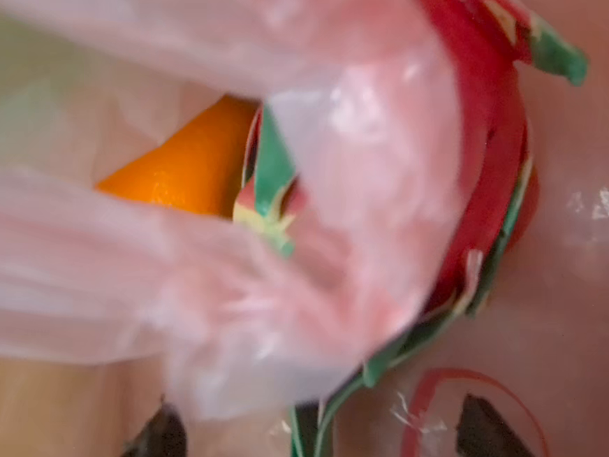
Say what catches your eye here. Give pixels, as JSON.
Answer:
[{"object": "pink dragon fruit", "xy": [476, 99]}]

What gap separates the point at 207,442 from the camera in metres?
0.190

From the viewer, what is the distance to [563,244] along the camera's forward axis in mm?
166

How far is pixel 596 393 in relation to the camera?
6.02 inches

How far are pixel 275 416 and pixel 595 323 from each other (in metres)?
0.115

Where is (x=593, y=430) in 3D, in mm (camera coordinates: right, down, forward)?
(90, 58, 151)

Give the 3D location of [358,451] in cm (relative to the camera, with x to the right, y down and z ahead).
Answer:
(1.9, 6.9, 17.1)

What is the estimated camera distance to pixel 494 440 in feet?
0.273

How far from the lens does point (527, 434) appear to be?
0.513 feet

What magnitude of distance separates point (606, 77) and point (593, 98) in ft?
0.033

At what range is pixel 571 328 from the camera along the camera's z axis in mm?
159

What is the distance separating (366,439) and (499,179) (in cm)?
9.8

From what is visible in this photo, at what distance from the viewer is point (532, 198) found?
173 mm

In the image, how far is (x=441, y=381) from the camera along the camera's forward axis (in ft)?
0.550
